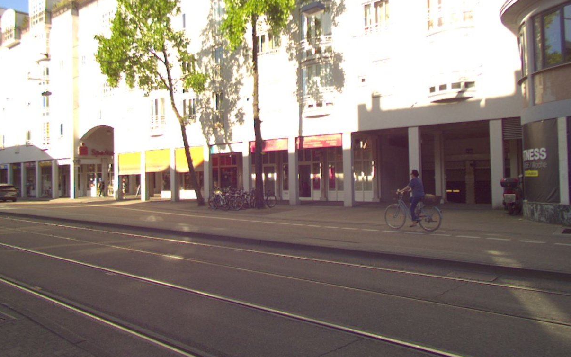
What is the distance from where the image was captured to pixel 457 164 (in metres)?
27.1

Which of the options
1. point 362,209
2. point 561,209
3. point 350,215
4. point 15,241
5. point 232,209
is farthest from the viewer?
point 232,209

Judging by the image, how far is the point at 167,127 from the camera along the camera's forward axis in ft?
102

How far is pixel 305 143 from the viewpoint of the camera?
2424 centimetres

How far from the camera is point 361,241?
1015cm

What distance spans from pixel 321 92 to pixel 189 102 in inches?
410

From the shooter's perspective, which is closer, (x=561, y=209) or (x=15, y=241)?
(x=15, y=241)

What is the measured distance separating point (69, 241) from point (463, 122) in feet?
54.2

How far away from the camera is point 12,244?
38.5 feet

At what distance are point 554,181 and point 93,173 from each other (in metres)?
37.9

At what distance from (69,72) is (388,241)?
36.8 m

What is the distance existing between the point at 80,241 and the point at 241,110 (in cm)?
1595

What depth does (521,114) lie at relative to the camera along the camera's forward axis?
15489mm

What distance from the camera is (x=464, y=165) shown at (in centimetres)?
2677

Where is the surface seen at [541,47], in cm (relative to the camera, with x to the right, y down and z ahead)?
(741, -373, 1409)

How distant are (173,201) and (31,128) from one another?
22.1 meters

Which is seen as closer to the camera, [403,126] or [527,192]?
[527,192]

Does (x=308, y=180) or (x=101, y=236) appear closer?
(x=101, y=236)

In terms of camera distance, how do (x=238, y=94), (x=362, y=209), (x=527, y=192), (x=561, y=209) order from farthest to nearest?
(x=238, y=94) > (x=362, y=209) > (x=527, y=192) > (x=561, y=209)

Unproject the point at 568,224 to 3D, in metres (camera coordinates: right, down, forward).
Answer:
(7.56, 1.18, 13.20)

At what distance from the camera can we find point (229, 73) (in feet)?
89.6

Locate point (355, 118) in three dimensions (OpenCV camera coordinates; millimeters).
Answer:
(3256, -2739, 22353)

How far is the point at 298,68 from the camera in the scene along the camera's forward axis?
24.3 m
